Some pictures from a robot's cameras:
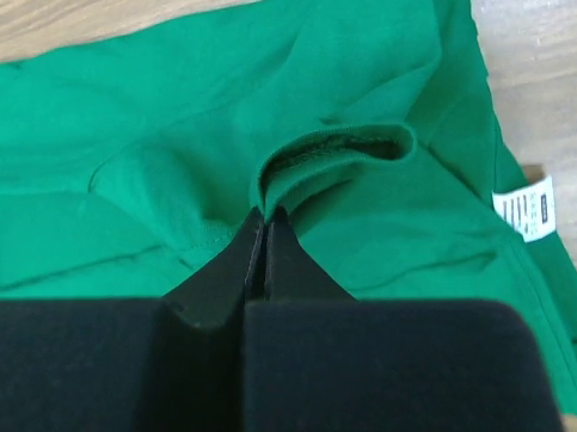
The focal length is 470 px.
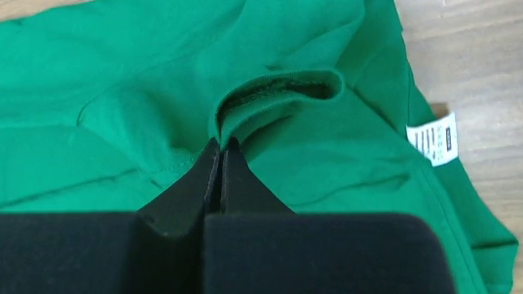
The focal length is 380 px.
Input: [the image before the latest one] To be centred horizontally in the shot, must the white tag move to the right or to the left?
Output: left
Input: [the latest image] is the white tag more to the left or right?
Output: right
